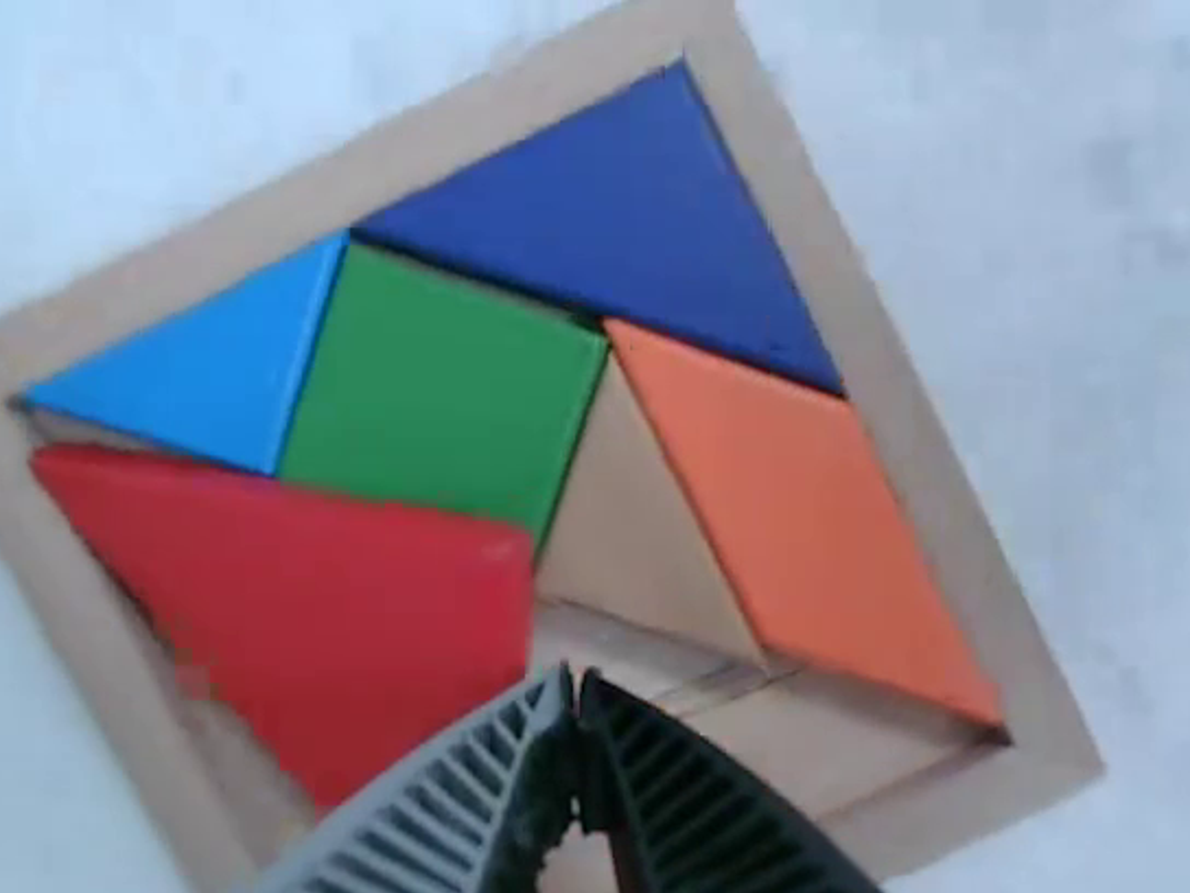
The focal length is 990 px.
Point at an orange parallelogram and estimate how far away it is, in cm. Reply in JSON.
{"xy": [806, 515], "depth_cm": 12.9}
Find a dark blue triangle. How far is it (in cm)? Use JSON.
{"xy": [611, 209], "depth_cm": 12.7}
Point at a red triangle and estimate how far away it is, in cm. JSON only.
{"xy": [335, 624], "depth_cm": 13.0}
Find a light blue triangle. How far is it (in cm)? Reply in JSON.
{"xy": [204, 373], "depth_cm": 12.6}
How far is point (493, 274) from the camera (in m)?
0.127
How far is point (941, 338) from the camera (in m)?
0.136
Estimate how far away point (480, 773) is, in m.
0.107
